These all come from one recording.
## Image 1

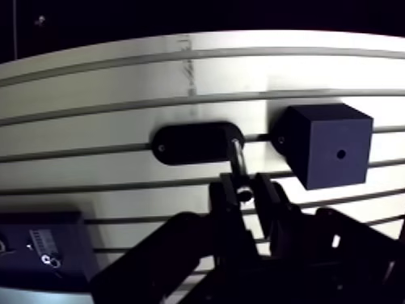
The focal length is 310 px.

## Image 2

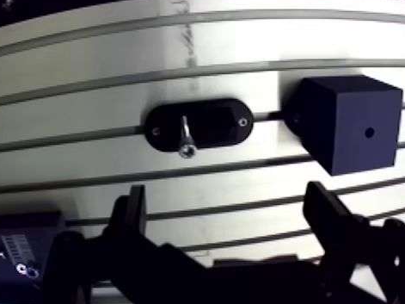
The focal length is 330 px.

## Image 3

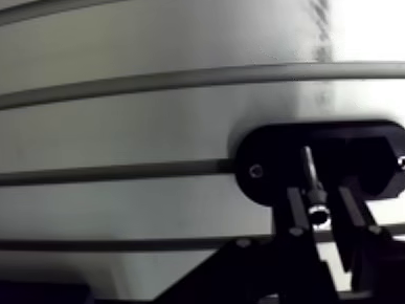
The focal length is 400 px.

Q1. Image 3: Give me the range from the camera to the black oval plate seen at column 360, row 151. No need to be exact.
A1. Roughly 0.20 m.

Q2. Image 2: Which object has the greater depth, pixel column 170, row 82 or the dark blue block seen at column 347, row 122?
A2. I'd go with pixel column 170, row 82.

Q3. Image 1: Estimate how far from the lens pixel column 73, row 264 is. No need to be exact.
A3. About 0.41 m.

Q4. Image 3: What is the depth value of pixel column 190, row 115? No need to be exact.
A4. It's 0.21 m away.

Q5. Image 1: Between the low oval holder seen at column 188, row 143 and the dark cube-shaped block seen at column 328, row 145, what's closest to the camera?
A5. The dark cube-shaped block is nearer the lens.

